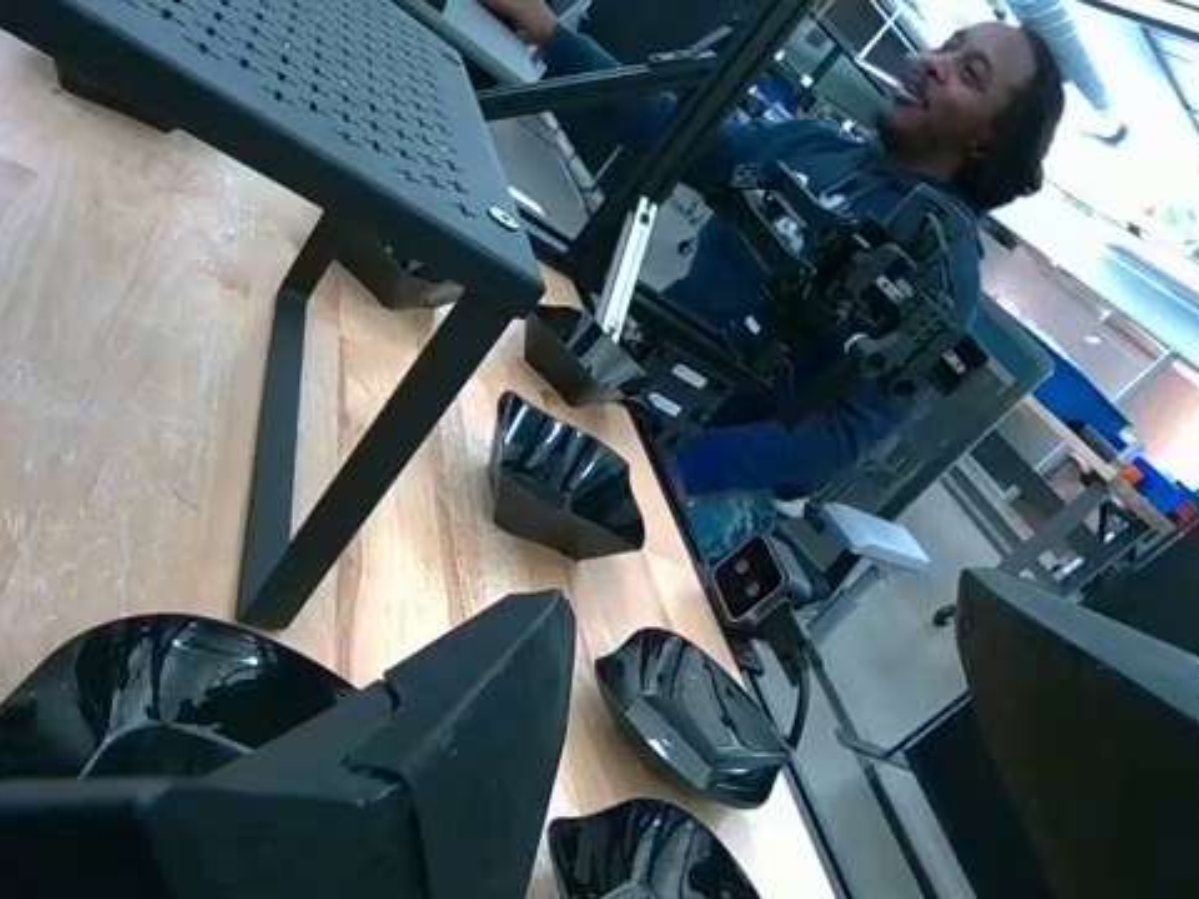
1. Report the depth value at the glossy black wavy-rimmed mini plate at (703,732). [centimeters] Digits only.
35.2
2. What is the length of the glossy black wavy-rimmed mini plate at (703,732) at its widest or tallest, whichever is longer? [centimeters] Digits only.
9.2
